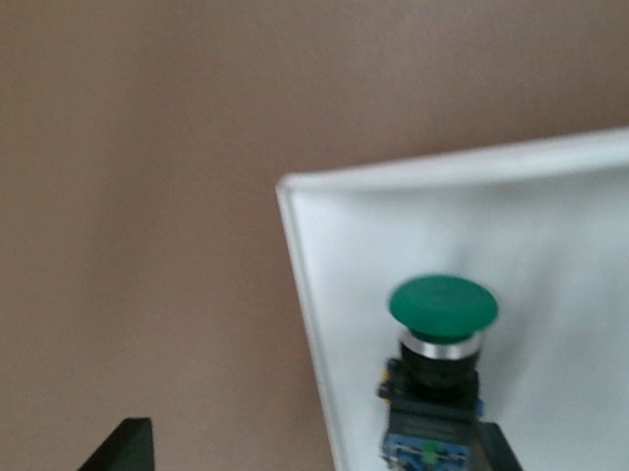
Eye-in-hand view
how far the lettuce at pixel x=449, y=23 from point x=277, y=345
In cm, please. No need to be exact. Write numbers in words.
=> not found
Give the pixel coordinates of a button.
=> x=443, y=304
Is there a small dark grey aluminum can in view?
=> no
